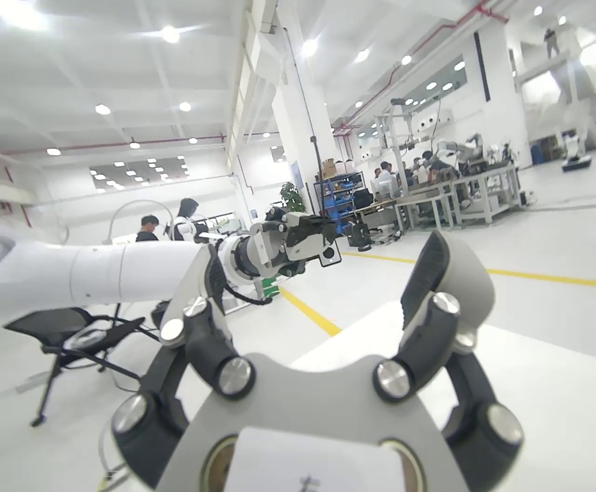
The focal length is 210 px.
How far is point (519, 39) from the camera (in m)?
4.66
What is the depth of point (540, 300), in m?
1.42
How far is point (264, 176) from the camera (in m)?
6.33
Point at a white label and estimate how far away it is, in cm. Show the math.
Pixel: (270, 460)
Opposite edges: (233, 459), (400, 459)
Apparent size = 400 − 233 = 167 px
True size ≈ 3.5 cm
Distance from the camera = focal length × true size ÷ apparent size = 210 × 3.5 ÷ 167 = 4.4 cm
